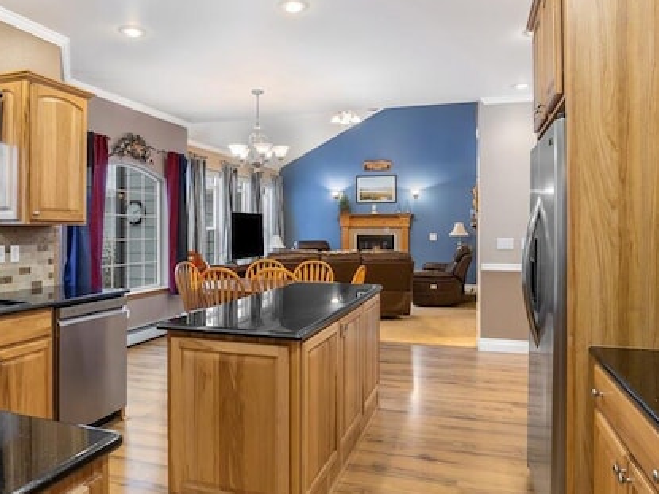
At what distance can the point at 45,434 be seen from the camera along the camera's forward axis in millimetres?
1063

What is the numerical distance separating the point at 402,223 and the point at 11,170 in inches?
358

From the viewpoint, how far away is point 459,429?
3.54 meters

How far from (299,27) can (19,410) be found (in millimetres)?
2943

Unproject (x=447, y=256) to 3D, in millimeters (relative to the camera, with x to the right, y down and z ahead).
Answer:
(2492, 196, 11510)

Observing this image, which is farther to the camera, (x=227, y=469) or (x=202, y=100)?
(x=202, y=100)

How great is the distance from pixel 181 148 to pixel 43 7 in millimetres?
3549

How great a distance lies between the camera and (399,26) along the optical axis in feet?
11.9

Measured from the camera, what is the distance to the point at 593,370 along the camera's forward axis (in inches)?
73.8

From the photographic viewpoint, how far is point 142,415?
3704 mm

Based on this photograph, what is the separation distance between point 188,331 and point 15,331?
1.14 metres

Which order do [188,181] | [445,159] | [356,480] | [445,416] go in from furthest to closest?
[445,159]
[188,181]
[445,416]
[356,480]

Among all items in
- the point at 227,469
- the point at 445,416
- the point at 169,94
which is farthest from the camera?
the point at 169,94

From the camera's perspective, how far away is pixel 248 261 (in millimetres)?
9190

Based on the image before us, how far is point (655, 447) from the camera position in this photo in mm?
1305

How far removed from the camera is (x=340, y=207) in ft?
39.1

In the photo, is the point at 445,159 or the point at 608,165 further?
the point at 445,159

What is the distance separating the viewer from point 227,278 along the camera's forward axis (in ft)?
16.8

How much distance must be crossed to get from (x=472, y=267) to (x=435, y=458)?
8.39m

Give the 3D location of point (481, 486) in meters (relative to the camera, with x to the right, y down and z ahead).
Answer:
(0.77, 1.22, 2.79)

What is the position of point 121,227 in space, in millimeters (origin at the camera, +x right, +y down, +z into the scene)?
(-2395, -220, 5925)

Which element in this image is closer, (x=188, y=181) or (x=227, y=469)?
(x=227, y=469)

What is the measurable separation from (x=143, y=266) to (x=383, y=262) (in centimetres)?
317
